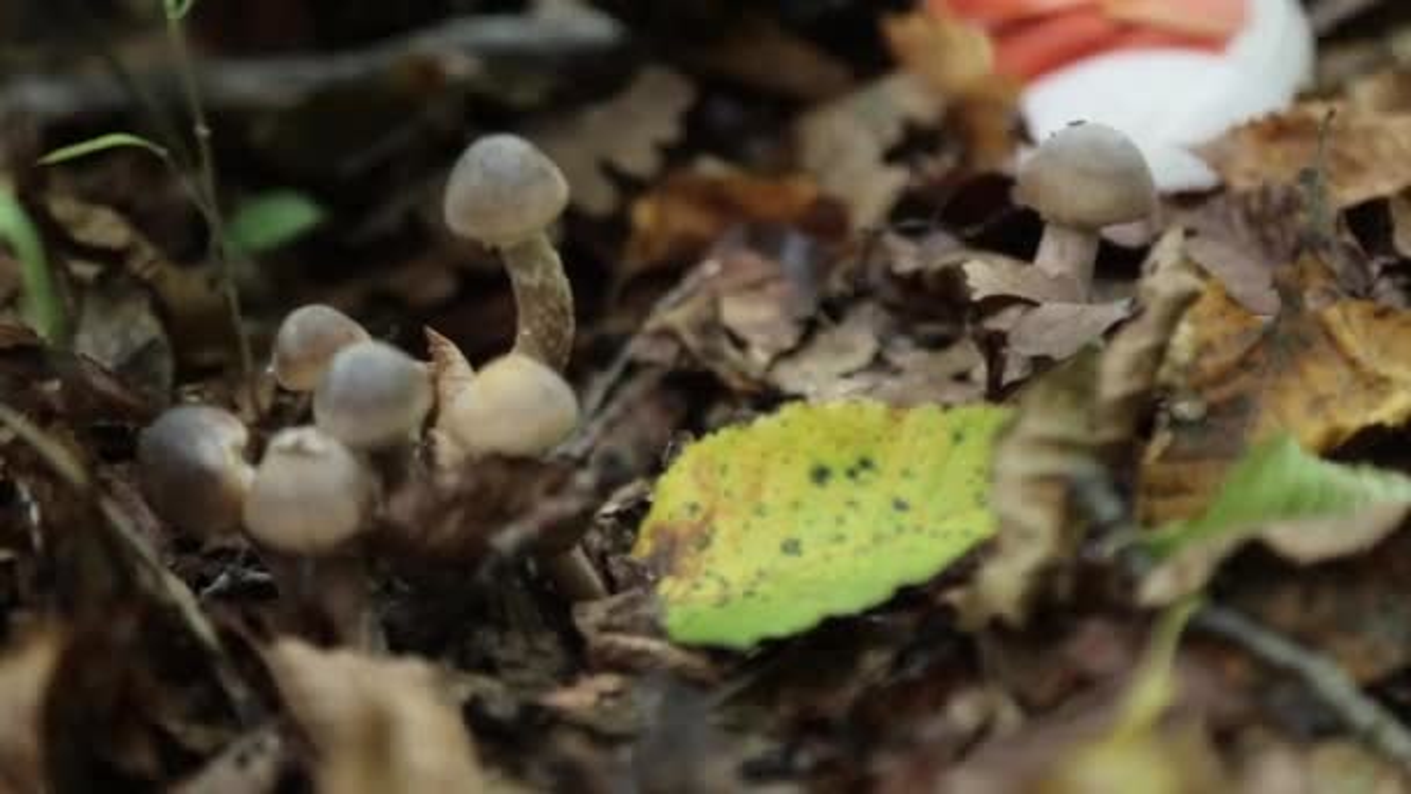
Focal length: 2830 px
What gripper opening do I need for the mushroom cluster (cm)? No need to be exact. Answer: 7 cm
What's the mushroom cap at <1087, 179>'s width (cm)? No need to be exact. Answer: 2 cm
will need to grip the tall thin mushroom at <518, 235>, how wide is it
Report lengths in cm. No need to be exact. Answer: 2 cm
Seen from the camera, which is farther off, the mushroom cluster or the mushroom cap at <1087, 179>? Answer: the mushroom cap
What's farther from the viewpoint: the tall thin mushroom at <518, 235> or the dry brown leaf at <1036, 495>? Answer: the tall thin mushroom
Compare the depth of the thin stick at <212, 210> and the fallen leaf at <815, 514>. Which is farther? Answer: the thin stick
